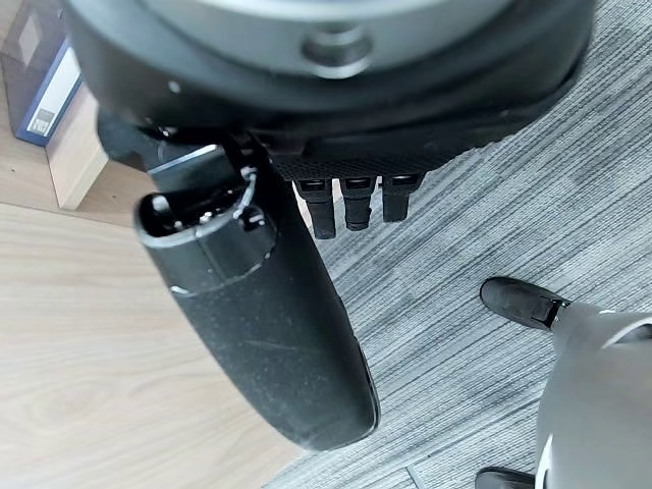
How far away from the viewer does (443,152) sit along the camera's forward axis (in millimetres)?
67

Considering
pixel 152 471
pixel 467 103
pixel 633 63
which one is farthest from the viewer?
pixel 633 63

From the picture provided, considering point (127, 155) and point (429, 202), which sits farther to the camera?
point (429, 202)

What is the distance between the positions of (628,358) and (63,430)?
499 mm

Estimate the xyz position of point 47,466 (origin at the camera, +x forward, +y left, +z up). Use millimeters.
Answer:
(298, 268, -207)

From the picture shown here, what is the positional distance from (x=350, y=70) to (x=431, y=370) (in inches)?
25.31

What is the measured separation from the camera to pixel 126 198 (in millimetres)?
472

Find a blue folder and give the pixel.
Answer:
[35,60]

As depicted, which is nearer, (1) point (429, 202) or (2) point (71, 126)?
(2) point (71, 126)

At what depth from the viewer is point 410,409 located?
612 millimetres

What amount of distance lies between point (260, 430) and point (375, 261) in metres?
0.386

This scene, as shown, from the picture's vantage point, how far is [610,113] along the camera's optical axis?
50.6 cm

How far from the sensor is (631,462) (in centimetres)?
14.6

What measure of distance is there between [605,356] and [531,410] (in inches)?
14.87

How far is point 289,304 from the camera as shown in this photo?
2.53 inches

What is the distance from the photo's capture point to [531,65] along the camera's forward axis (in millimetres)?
47

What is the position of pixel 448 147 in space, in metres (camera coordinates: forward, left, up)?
(0.064, -0.026, 0.022)

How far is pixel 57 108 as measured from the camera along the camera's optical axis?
406mm
